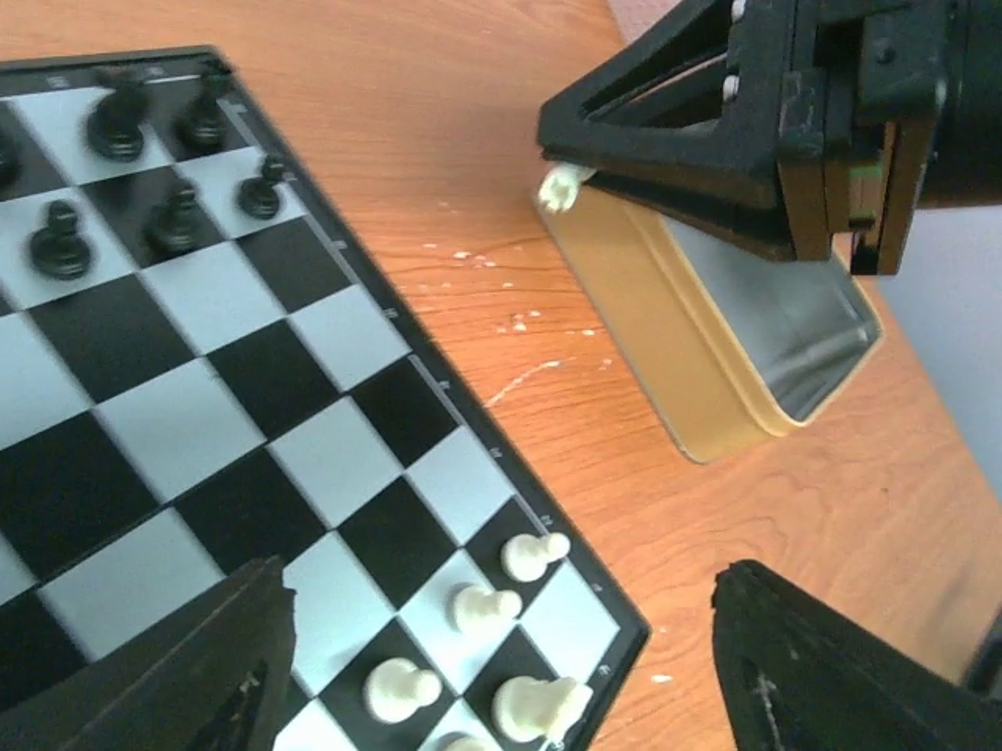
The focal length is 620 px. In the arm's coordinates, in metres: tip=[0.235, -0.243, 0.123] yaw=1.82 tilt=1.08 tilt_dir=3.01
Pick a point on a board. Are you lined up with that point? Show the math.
Board: pixel (227, 402)
Spot straight below the gripper: (304, 656)
Error right in the image: about -0.035 m
Error up in the image: about 0.067 m
Image right, in the arm's axes = (cos(yaw), sin(yaw)) = (cos(1.82), sin(1.82)) = (-0.247, 0.969)
Image up, in the arm's axes = (-sin(yaw), cos(yaw)) = (-0.969, -0.247)
Move = error right * image right + error up * image up = -0.035 * (-0.247, 0.969) + 0.067 * (-0.969, -0.247) = (-0.056, -0.050) m
Target = tip + move = (0.235, -0.243) + (-0.056, -0.050) = (0.179, -0.293) m
Distance to move = sqrt((-0.056)^2 + (-0.050)^2) = 0.075 m
Lined up (within 0.02 m)? 0.075 >= 0.02, so no
